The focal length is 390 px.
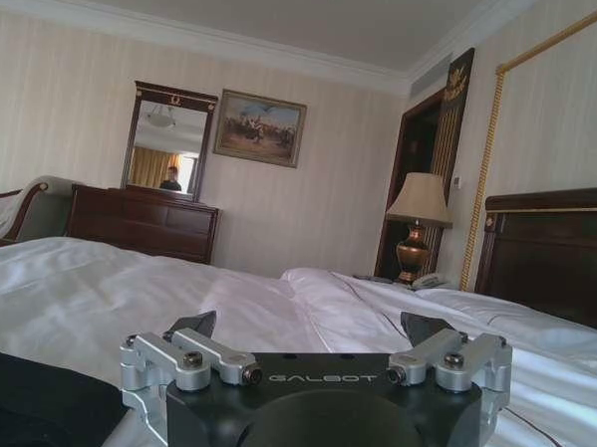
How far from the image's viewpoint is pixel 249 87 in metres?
3.710

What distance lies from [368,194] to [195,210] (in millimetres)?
1688

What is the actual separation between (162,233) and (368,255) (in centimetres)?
195.1

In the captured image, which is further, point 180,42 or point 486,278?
point 180,42

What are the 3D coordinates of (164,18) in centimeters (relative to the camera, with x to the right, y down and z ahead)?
(-121.3, -186.6, 352.2)

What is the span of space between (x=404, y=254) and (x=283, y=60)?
2.295 m

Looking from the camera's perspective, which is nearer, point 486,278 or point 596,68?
point 596,68

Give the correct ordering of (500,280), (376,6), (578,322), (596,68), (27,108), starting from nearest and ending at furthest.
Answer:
(578,322)
(596,68)
(500,280)
(376,6)
(27,108)

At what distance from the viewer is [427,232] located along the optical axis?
8.926ft

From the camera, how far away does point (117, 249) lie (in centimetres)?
158.6

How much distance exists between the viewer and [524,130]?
81.01 inches

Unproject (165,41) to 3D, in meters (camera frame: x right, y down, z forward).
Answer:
(-1.230, -1.693, 3.599)

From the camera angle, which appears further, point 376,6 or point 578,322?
point 376,6

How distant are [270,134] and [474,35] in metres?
1.851

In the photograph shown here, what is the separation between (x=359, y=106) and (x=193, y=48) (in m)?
1.663

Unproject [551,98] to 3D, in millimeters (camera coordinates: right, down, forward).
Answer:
(1225, -608, 1907)

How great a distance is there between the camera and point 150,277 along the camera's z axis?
1.175 metres

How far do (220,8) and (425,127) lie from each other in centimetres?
207.9

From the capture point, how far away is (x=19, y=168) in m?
3.427

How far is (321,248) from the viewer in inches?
150.24

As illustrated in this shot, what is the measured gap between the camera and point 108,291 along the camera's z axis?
0.945 meters

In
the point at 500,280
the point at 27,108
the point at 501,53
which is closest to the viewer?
the point at 500,280

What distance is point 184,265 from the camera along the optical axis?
60.96 inches
